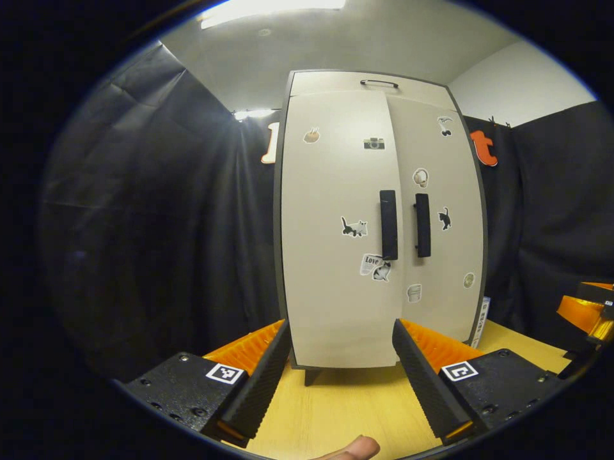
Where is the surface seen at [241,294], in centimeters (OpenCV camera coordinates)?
(-35.4, 37.5, 98.8)

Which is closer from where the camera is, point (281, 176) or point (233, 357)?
point (233, 357)

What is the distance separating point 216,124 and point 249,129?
0.295 meters

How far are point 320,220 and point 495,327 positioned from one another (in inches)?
35.65

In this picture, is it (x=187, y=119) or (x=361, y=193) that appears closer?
(x=361, y=193)

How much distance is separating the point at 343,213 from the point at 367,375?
55.7 cm

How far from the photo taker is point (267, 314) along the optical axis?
1028mm

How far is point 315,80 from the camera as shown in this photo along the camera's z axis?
472 mm

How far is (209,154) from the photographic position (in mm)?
826

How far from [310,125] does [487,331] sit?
3.408 feet

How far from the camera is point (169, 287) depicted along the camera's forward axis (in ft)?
1.827

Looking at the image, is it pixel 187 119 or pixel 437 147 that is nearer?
pixel 437 147

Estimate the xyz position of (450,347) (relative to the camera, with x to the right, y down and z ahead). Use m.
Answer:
(0.082, 0.081, 0.080)

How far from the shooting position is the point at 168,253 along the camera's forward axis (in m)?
0.582

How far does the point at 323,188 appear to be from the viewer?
0.393 meters

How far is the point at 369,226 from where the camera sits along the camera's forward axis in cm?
36.5

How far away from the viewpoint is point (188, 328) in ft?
1.941
